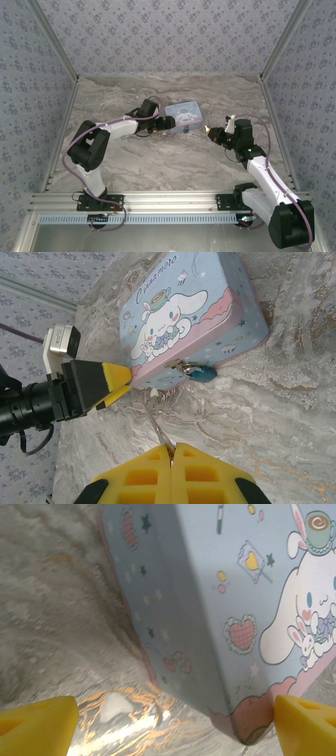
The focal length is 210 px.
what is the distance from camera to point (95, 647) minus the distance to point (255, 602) 4.1 cm
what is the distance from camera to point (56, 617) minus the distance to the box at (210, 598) 4.1 cm
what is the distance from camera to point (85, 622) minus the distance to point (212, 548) 4.9 cm
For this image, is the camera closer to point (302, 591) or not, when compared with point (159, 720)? yep
